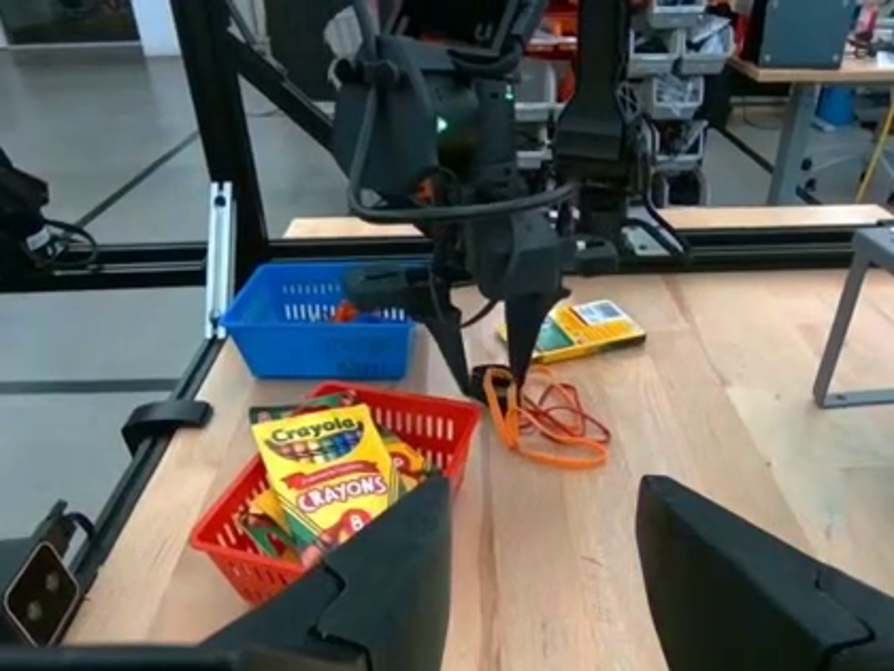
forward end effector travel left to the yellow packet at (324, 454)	25.9 cm
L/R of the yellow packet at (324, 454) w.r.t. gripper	left
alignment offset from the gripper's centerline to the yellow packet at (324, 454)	left 9.7 cm, down 11.9 cm
